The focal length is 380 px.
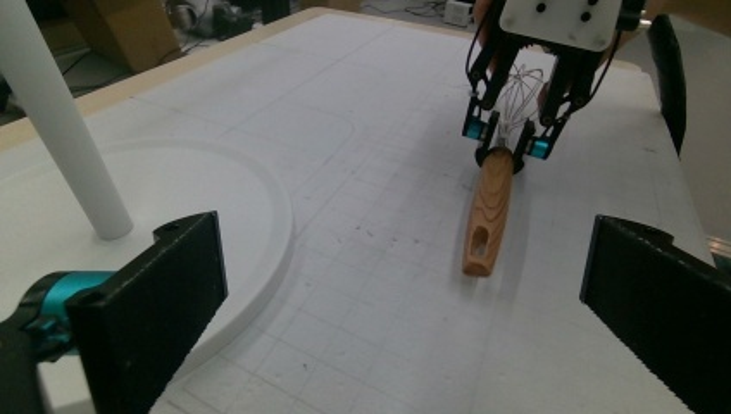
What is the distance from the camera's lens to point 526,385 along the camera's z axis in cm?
17.2

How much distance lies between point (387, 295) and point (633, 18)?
208 millimetres

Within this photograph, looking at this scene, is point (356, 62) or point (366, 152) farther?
point (356, 62)

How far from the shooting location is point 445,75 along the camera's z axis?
48.2 centimetres

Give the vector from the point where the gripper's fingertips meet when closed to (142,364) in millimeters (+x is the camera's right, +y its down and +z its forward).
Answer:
(-46, 19, -52)

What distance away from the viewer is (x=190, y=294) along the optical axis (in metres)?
0.076

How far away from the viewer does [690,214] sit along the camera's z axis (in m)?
0.280

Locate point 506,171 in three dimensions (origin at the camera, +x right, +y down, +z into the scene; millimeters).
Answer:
(99, -25, 265)

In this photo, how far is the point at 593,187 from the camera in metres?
0.301

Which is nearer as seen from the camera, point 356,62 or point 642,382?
point 642,382

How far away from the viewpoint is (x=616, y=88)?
0.479 meters

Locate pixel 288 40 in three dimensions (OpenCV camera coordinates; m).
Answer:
(-0.115, -0.248, 0.556)

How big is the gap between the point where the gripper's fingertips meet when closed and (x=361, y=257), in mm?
117

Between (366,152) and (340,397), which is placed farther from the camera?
(366,152)

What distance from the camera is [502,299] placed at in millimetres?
209

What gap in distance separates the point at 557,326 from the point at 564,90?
15.0cm

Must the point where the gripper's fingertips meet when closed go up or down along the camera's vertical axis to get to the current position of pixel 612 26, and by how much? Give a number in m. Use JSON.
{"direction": "up", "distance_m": 0.101}

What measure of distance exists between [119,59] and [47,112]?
2369 millimetres

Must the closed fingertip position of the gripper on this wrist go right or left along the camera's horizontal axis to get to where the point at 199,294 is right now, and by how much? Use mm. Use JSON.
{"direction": "left", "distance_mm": 45}

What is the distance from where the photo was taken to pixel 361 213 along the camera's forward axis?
26.0 centimetres

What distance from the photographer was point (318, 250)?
9.05 inches

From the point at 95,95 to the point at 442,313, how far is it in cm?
40.3

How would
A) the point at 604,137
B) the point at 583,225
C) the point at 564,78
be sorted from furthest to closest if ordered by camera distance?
the point at 604,137 > the point at 583,225 > the point at 564,78

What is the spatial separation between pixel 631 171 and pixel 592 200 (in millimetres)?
73

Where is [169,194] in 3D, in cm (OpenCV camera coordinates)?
(-13.1, -0.9, 24.9)

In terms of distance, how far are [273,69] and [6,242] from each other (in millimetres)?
327

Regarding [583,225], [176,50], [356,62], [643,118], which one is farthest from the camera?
[176,50]
